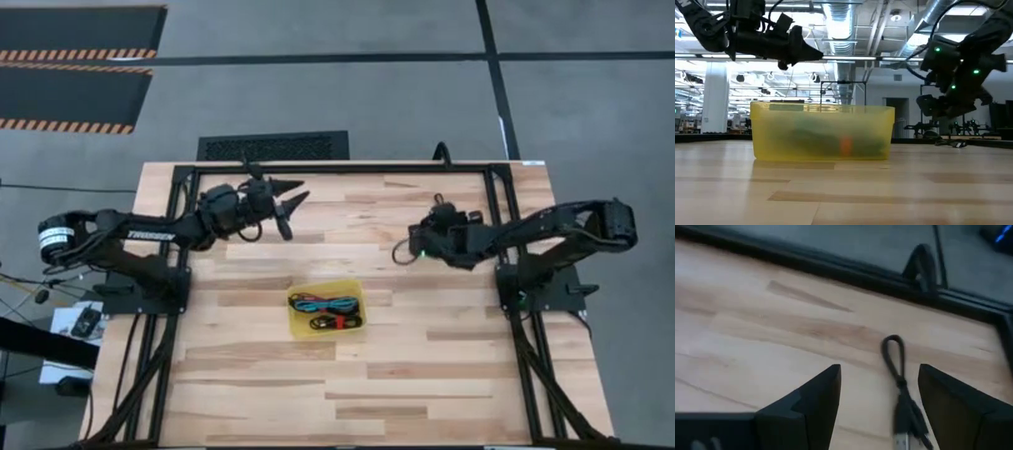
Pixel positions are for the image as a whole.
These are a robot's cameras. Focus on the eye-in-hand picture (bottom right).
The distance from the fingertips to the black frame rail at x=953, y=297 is 220 millimetres.
